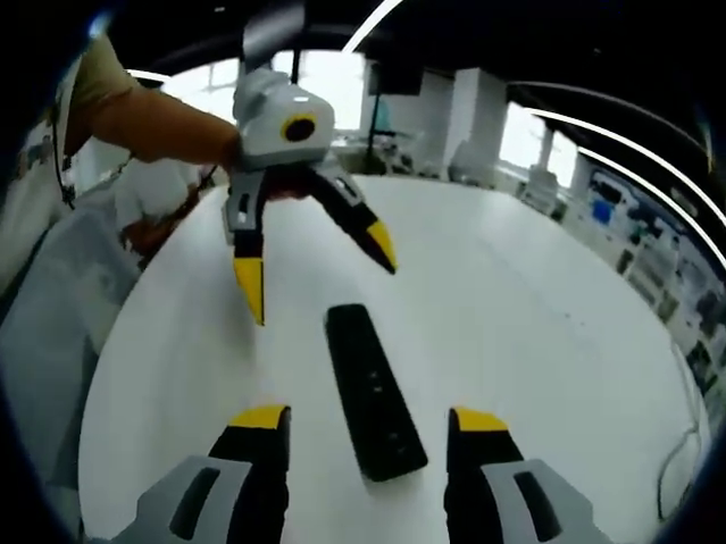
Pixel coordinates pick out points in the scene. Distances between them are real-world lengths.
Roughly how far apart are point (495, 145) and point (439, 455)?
4129mm

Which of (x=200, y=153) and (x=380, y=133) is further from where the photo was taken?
(x=380, y=133)

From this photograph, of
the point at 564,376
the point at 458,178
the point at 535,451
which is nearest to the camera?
the point at 535,451

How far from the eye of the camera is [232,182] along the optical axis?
16.8 cm

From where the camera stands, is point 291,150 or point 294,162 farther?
point 294,162

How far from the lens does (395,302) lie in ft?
0.806

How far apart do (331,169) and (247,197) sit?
0.255ft

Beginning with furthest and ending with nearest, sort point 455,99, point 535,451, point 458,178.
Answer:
point 455,99 > point 458,178 > point 535,451

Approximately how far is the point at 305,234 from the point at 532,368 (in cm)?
34.7

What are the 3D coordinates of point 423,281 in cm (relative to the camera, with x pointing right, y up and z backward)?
(7.2, -1.1, -28.3)

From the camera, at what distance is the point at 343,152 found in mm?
1924

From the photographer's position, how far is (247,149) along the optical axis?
14.8 centimetres

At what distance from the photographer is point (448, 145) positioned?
3426mm

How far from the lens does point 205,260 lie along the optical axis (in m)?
0.282

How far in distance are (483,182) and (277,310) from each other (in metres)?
2.551

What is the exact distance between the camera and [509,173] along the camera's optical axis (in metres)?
2.593

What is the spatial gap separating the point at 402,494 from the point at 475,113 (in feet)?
13.141

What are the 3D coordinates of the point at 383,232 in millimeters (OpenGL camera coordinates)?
(18, 34, -206)

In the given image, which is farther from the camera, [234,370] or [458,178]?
[458,178]

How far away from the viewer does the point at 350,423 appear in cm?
13.4

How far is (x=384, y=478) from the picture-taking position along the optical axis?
3.93 inches

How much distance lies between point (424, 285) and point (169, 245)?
1.340 ft

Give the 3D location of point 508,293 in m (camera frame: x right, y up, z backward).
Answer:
(0.195, -0.026, -0.280)
